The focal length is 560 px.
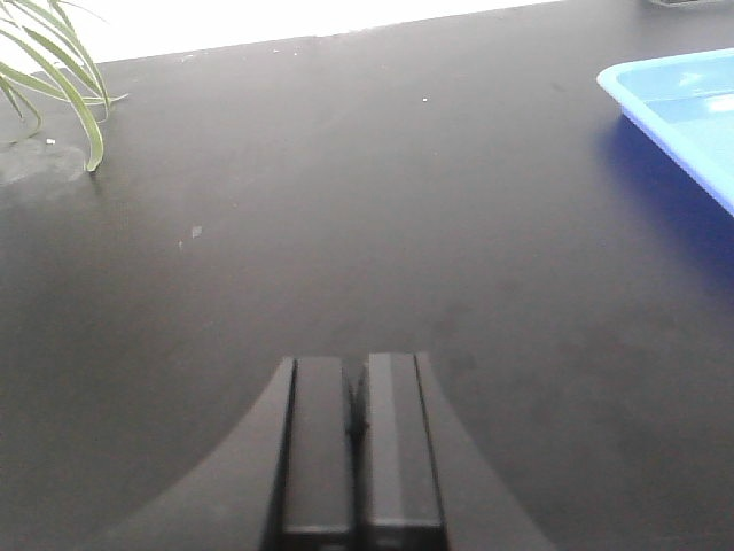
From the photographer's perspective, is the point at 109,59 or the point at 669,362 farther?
the point at 109,59

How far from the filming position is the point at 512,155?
0.43m

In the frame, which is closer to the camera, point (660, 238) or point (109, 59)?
point (660, 238)

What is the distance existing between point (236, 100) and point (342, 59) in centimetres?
14.8

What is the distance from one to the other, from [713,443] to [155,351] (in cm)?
26.6

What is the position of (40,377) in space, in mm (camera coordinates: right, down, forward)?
(-171, 68, 307)

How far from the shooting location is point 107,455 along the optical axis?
260 mm

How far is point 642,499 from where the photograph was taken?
0.21 metres

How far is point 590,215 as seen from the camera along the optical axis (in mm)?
357

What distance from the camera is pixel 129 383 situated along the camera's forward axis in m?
0.29

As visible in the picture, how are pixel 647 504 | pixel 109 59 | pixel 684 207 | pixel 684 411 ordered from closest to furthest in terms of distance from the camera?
pixel 647 504 → pixel 684 411 → pixel 684 207 → pixel 109 59

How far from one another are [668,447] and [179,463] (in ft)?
0.67

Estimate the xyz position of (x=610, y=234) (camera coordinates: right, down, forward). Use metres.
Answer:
(0.151, -0.010, 0.338)

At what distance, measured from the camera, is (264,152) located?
501 millimetres

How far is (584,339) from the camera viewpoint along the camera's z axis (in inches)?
10.86

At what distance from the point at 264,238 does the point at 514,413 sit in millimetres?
210

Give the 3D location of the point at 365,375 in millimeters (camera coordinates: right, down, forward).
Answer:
(2, 23, 104)

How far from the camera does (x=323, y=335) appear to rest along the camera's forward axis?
303mm

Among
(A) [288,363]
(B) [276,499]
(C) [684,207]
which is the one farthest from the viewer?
(C) [684,207]

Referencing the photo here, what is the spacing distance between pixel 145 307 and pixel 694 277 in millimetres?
310

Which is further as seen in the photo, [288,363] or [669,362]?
[669,362]

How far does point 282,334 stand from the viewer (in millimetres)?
308

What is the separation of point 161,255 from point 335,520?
342mm
